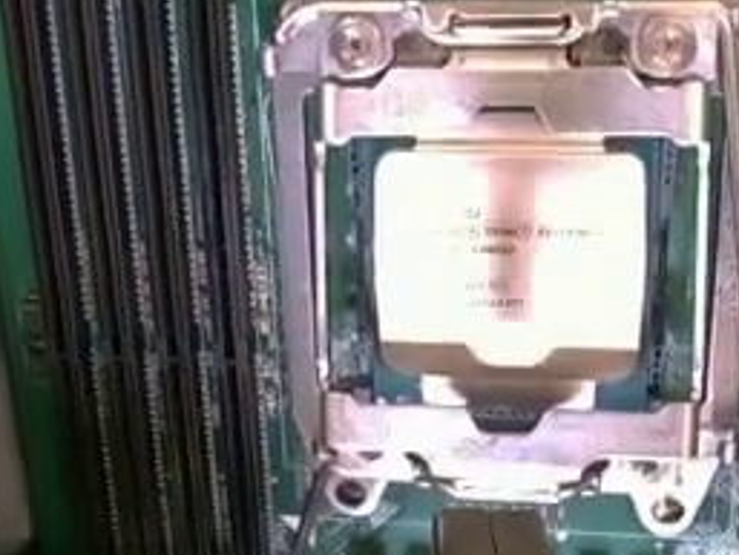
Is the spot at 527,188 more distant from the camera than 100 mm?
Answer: Yes.
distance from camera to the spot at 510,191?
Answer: About 176 mm.
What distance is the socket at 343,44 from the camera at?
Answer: About 173 mm.
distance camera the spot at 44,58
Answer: About 184 mm.
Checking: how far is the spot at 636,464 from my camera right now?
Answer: About 193 mm.
